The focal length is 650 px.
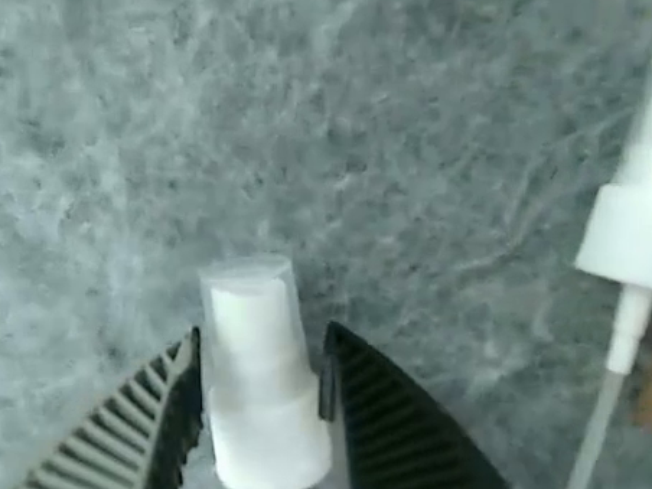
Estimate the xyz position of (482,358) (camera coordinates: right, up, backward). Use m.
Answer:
(0.031, -0.023, -0.132)

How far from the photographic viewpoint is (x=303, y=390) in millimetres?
116

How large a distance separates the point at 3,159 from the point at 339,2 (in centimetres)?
6.6

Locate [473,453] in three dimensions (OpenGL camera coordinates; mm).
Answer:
(21, -30, -94)

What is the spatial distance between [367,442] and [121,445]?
3.6 centimetres

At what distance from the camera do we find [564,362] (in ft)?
0.439

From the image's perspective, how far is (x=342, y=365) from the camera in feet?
0.370

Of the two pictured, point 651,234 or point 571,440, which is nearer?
point 651,234

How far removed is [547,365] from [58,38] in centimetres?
11.1

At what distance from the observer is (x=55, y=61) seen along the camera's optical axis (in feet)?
0.373

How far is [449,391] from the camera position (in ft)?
0.435

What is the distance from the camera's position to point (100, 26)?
0.113m

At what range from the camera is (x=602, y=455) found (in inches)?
5.51

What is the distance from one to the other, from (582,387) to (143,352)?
8.9 centimetres

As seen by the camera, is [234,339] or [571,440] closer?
[234,339]

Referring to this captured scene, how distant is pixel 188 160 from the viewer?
119mm

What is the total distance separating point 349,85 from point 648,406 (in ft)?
0.284

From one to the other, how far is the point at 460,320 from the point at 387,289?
0.053ft

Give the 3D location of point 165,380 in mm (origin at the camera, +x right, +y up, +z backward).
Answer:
(-27, -23, -107)

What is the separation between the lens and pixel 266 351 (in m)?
0.111
